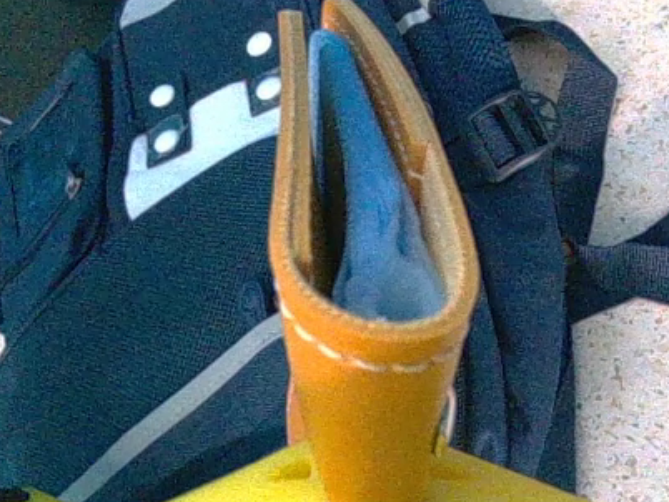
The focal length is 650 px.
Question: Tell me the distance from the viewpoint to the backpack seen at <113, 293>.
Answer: approximately 305 mm

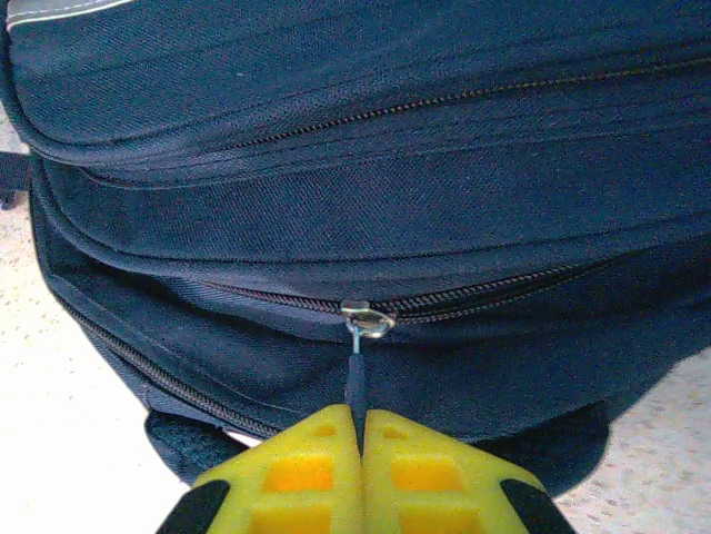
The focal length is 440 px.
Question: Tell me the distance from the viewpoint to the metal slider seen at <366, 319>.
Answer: approximately 117 mm

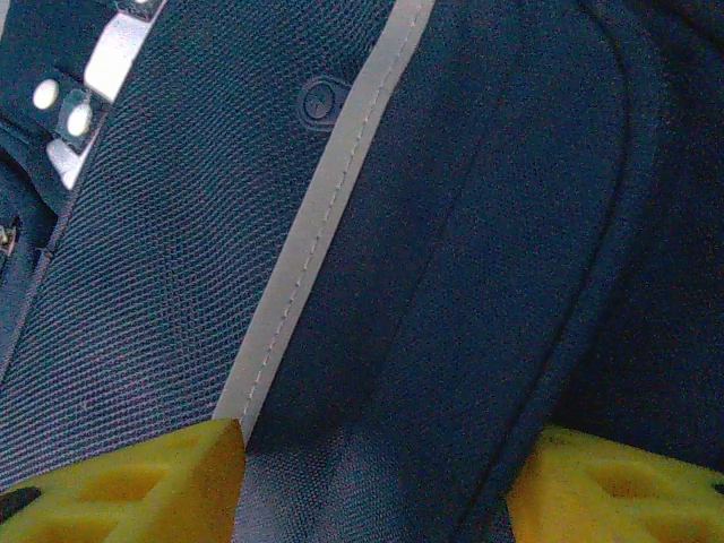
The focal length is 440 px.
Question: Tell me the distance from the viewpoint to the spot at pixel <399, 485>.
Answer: approximately 83 mm

